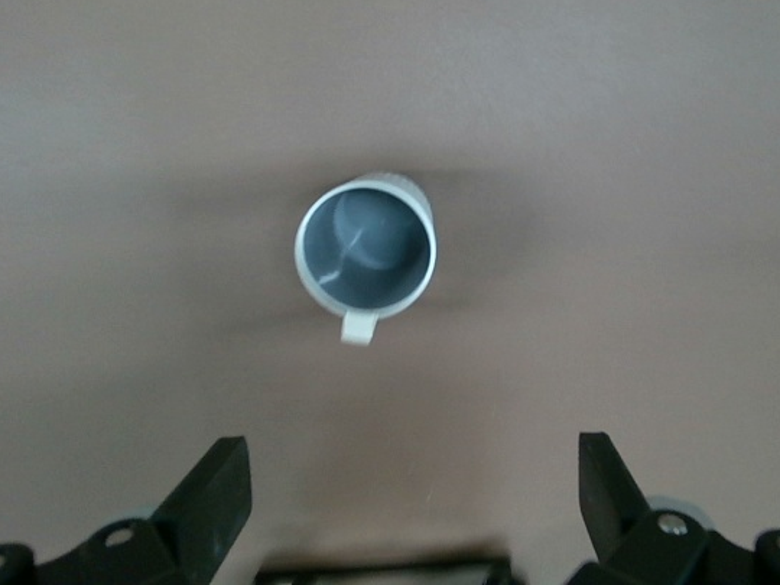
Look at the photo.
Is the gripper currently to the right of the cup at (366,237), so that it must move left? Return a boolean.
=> True
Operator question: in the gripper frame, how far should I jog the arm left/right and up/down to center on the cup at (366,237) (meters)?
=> Move the gripper 0.051 m left and 0.032 m up.
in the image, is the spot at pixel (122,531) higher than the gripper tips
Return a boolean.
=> False.
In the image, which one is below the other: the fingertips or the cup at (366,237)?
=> In the image, the fingertips are below the cup at (366,237).
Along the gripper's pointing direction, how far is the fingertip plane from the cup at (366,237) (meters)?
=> 0.265 m or so.
